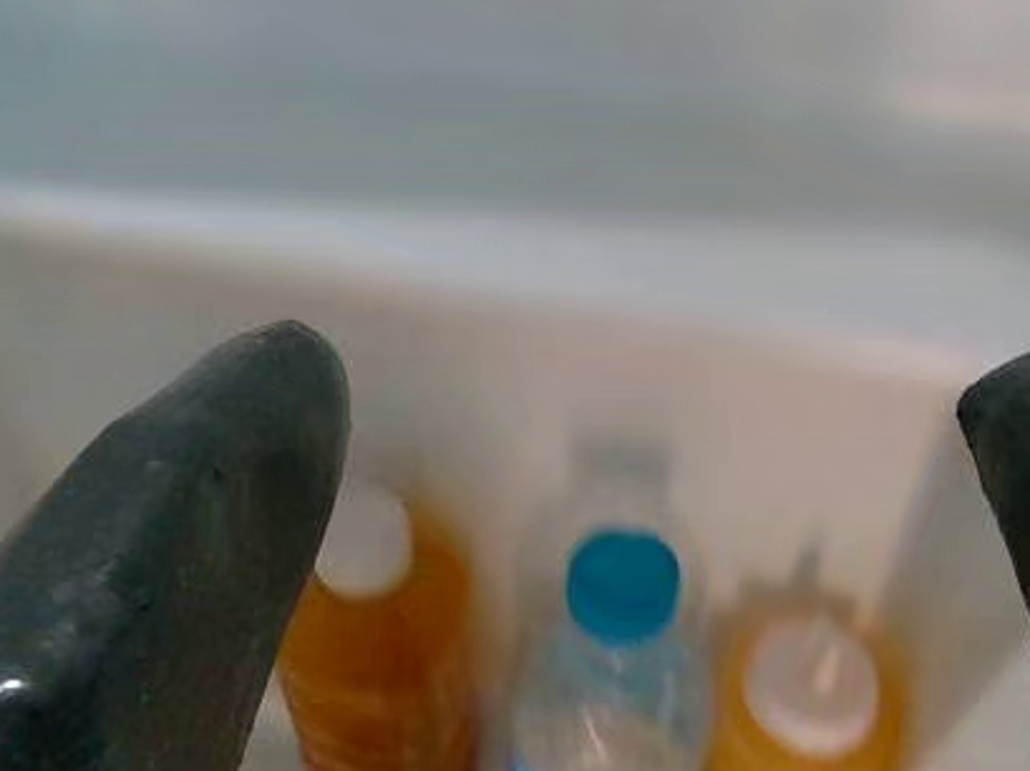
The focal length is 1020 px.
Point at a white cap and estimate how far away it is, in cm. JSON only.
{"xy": [812, 686], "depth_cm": 29.0}
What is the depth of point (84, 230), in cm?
17.7
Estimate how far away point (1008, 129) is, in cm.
17.8
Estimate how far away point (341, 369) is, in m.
0.101
